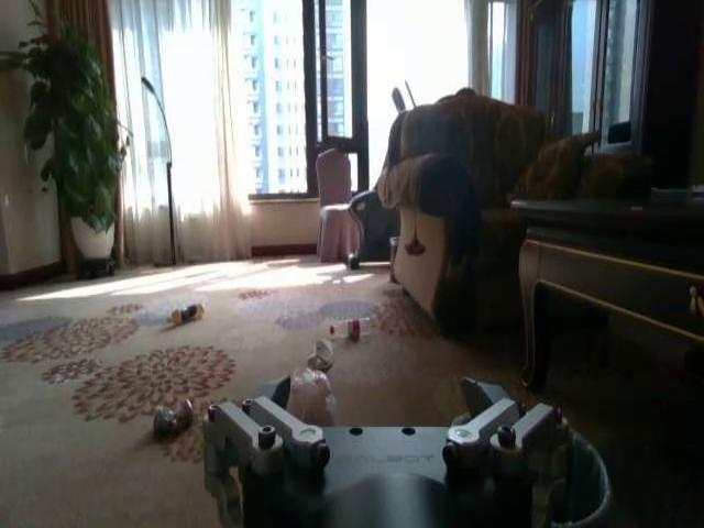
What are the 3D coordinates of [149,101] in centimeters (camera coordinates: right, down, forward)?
(-215.6, -133.8, 371.1)

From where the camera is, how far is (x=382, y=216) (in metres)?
3.37

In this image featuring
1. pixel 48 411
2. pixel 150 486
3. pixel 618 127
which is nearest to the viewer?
pixel 150 486

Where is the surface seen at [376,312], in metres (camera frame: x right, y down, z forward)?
(0.121, 0.176, 2.112)

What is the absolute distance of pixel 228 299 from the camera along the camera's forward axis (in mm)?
2444

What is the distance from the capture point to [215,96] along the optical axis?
380.9 centimetres

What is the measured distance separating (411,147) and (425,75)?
2335 mm

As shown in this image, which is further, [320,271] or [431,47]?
[431,47]

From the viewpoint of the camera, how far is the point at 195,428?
43.44 inches

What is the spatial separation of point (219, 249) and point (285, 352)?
2.65 meters

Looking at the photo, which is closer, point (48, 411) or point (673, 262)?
point (673, 262)

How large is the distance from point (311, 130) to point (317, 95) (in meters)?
0.30

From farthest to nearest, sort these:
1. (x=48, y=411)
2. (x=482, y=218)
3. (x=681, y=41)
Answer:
(x=681, y=41) → (x=482, y=218) → (x=48, y=411)

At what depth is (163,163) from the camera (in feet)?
12.46

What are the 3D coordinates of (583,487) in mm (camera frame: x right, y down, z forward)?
(315, 223, 495)

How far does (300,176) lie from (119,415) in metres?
3.26

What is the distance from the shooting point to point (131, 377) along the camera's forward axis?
4.670 feet

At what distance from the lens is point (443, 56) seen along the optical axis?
4216 mm

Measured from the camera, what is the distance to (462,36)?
421.5 centimetres

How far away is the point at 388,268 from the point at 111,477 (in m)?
2.57

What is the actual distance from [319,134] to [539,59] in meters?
2.50

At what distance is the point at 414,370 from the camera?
56.87 inches

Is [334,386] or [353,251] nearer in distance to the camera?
[334,386]
